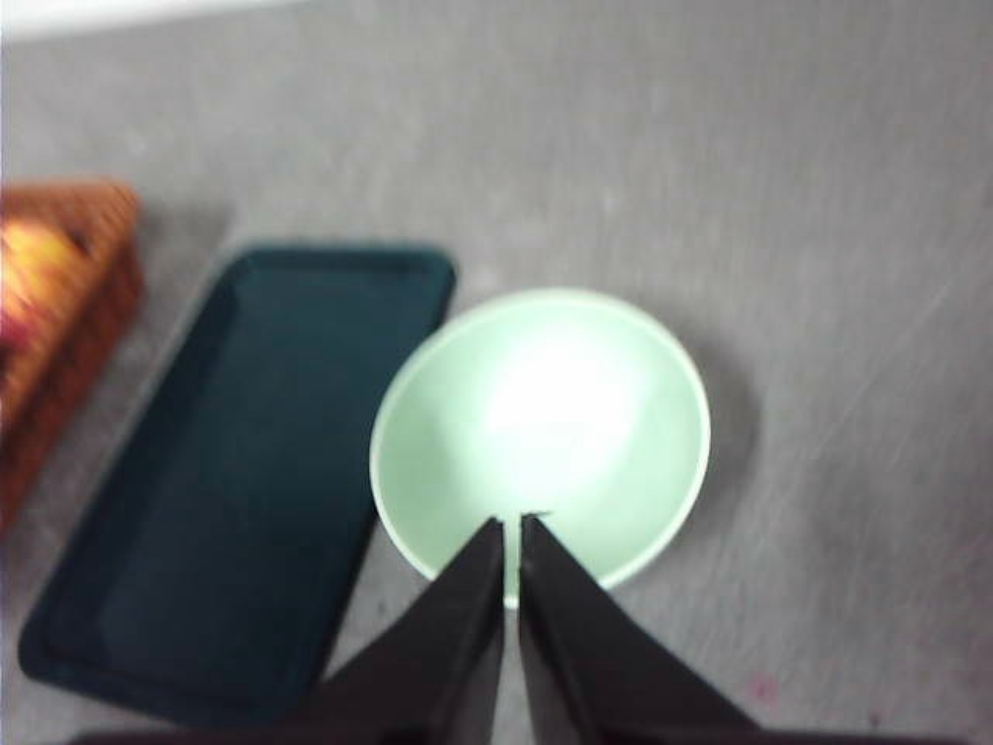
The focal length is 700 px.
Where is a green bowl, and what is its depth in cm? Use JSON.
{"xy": [553, 402], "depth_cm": 34.1}
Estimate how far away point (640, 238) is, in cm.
38.5
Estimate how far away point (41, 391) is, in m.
0.376
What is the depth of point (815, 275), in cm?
34.5
